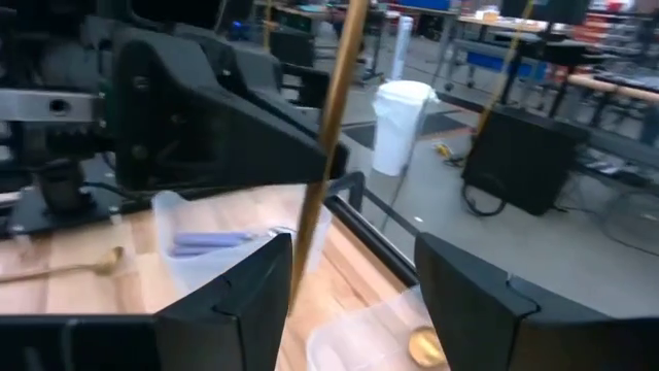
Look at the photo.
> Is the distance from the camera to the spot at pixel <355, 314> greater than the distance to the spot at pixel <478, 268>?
yes
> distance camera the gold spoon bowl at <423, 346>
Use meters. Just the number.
0.346
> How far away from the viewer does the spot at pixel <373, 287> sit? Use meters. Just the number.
0.431
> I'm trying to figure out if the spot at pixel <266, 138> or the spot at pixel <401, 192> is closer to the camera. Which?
spot at pixel <266, 138>
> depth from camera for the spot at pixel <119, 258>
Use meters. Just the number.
0.431
